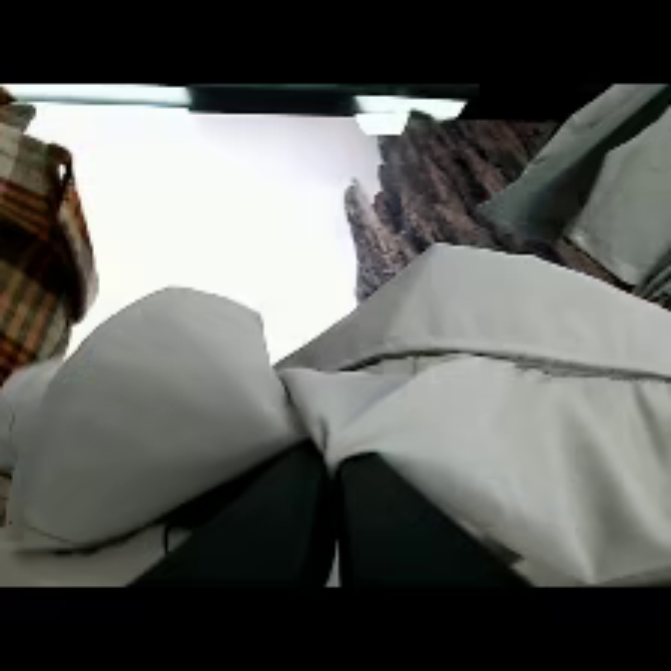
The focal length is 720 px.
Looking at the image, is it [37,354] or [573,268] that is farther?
[573,268]

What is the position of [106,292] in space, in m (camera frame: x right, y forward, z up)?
(-0.193, 0.668, 0.050)

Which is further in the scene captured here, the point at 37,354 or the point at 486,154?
the point at 486,154

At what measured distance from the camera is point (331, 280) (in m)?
0.781

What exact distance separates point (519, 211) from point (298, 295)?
352 mm

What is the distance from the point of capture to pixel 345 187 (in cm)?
87.5

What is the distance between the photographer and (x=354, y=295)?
2.549ft

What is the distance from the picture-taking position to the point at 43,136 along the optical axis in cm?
74.6

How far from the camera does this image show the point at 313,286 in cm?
76.7

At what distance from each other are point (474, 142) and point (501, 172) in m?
0.062

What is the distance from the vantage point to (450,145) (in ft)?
3.283

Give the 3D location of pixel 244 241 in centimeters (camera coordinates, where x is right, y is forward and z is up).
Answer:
(-7.5, 76.9, 11.2)

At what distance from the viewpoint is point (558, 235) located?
95.8 centimetres

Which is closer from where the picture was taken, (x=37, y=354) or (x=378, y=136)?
(x=37, y=354)

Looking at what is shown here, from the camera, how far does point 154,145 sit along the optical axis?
0.796 metres

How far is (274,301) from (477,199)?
0.368 metres

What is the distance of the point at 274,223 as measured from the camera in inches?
31.50

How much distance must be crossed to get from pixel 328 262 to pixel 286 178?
127 millimetres

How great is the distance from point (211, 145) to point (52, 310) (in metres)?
0.310

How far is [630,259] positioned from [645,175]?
106 mm

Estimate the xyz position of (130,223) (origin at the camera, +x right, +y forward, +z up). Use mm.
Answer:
(-186, 726, 124)
